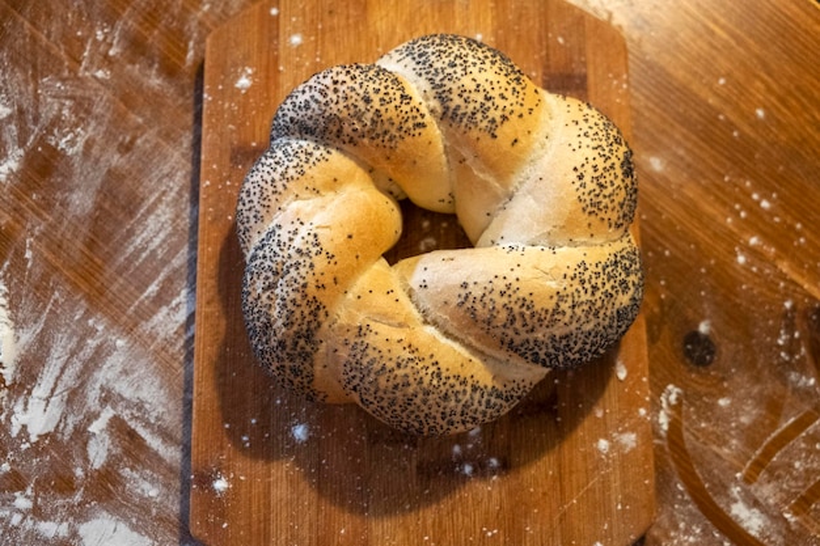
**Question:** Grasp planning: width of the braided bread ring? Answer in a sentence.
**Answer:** The estimated width of the braided bread ring is 18.0 centimetres.

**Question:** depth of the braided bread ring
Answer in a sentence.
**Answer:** The camera sees the braided bread ring at a depth of 53.0 centimetres.

